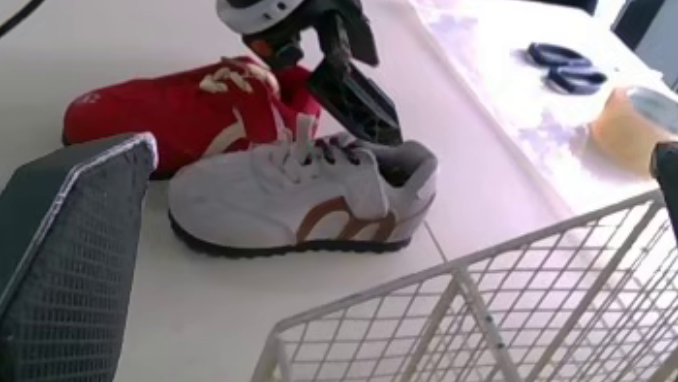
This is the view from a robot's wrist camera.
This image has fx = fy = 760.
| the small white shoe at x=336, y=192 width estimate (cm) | 6.4 |
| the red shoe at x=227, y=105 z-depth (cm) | 42.5 |
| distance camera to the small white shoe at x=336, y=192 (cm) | 39.9 |
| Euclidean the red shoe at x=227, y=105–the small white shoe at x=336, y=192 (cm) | 8.2 |
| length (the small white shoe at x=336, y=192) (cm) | 14.4 |
